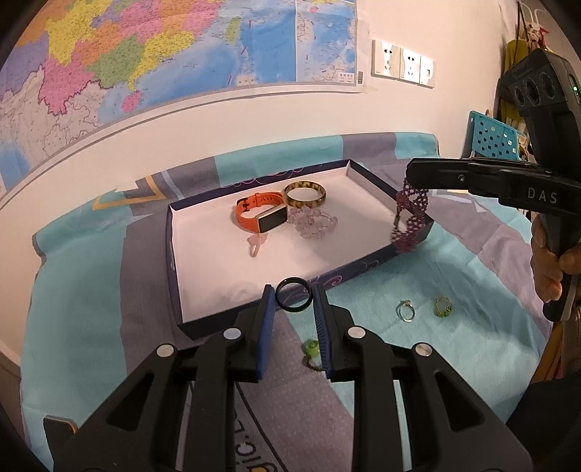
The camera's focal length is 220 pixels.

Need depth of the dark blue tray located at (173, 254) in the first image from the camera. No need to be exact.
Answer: 9 inches.
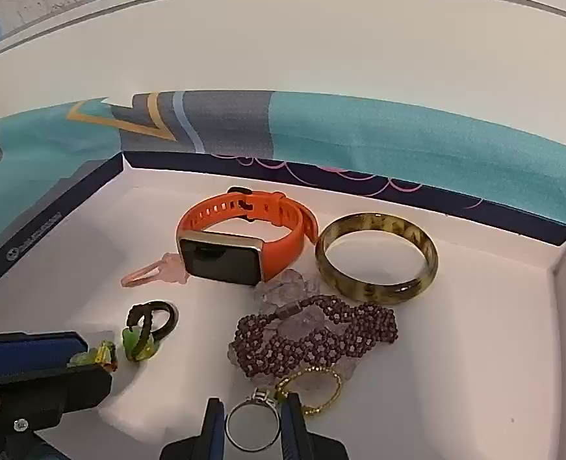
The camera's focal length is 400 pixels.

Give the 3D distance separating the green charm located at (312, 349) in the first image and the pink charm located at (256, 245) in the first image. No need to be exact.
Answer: 5 inches.
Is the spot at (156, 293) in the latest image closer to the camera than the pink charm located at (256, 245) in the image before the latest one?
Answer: Yes.
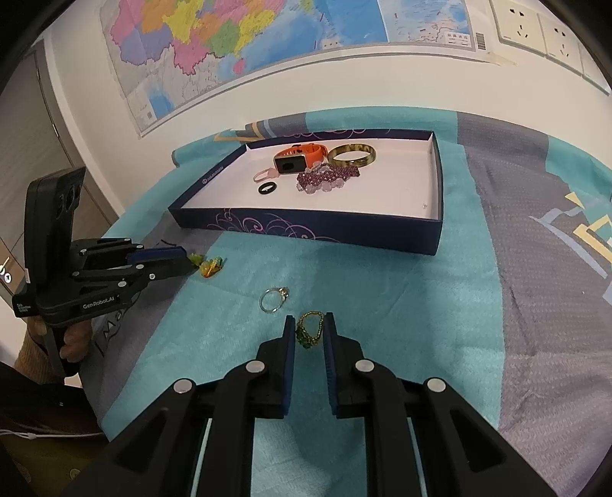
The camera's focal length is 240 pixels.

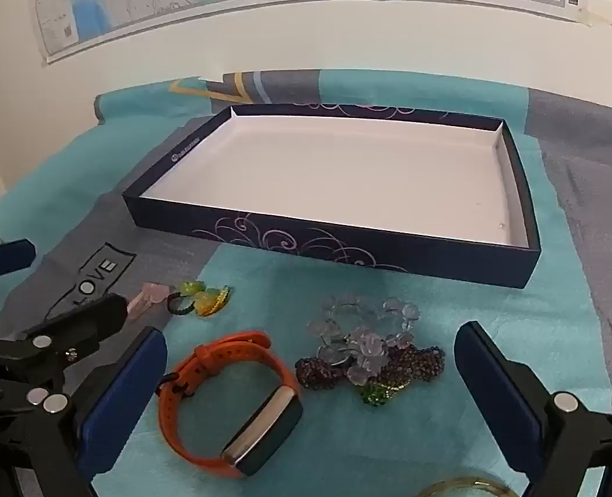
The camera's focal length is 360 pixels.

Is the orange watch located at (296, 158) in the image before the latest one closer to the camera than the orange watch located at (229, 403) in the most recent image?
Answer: No.
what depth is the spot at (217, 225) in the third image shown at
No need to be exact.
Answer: 9 inches.
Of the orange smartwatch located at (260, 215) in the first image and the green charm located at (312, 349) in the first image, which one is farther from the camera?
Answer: The orange smartwatch.
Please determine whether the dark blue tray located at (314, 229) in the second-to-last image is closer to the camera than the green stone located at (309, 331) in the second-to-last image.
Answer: No.
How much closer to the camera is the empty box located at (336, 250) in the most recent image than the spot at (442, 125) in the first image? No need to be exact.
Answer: 13 inches.
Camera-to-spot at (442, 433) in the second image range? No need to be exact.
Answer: 5 inches.
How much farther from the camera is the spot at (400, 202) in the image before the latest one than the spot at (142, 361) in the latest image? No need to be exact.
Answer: 4 inches.
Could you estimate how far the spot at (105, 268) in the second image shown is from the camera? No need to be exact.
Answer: 8 inches.
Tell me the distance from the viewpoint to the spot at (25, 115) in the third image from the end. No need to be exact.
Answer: 17 inches.
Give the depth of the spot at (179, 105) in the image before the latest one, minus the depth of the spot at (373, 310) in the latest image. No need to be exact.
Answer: 9 inches.
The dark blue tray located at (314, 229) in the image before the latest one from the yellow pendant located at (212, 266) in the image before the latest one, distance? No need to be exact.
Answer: 4 inches.
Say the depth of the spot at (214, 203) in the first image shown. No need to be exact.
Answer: 12 inches.
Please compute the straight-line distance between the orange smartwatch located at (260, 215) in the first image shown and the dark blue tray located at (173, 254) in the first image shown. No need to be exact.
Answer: 4 inches.
